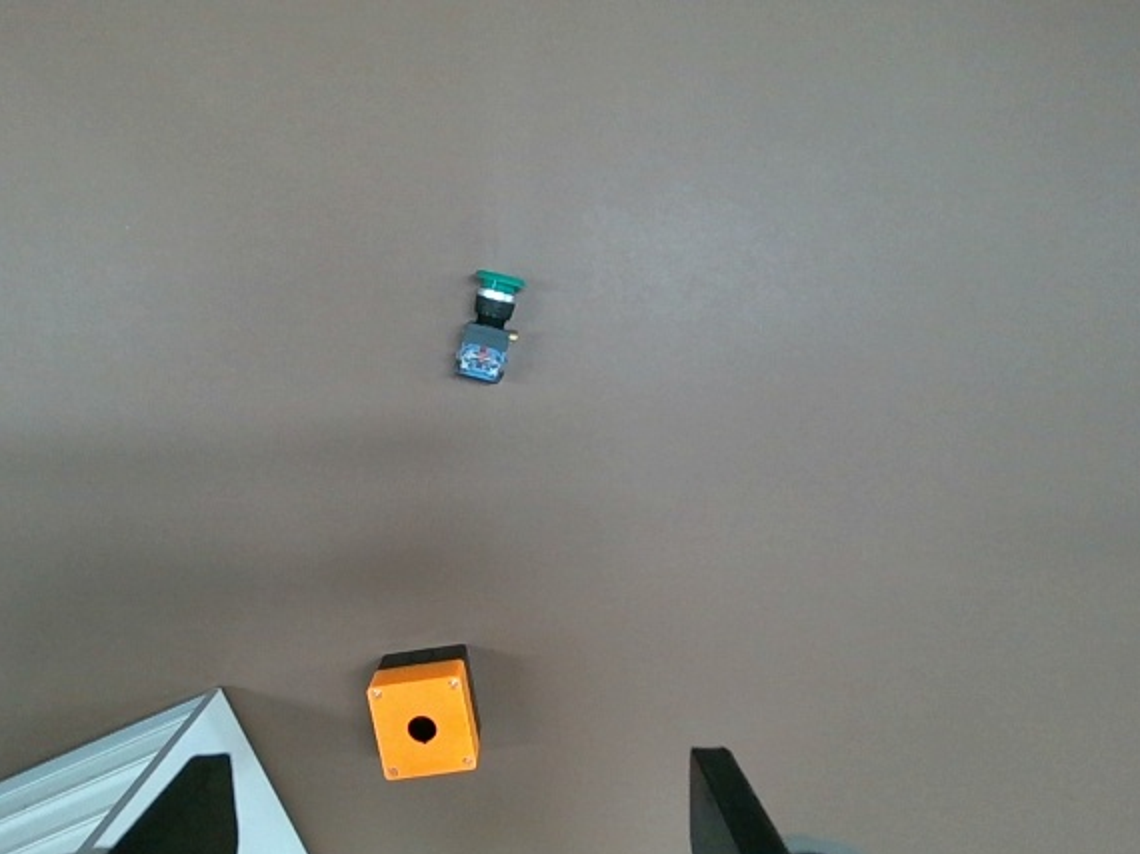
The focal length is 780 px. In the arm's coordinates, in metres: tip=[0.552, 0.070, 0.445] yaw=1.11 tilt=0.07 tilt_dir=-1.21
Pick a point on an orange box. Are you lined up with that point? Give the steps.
Orange box: at (423, 709)
Going straight down, the gripper lands at: (523, 461)
Gap right in the picture ≈ -0.076 m
Gap up in the picture ≈ -0.180 m
Picture right, in the arm's axes = (cos(yaw), sin(yaw)) = (cos(1.11), sin(1.11)) = (0.445, 0.896)
Picture up, in the arm's axes = (-sin(yaw), cos(yaw)) = (-0.896, 0.445)
Move = gap right × picture right + gap up × picture up = -0.076 × (0.445, 0.896) + (-0.180) × (-0.896, 0.445) = (0.127, -0.148) m
Target = tip + move = (0.552, 0.070) + (0.127, -0.148) = (0.679, -0.078) m
Length of the move = √(0.127² + (-0.148)²) = 0.195 m
Lined up (within 0.02 m)? 0.195 ≥ 0.02, so no
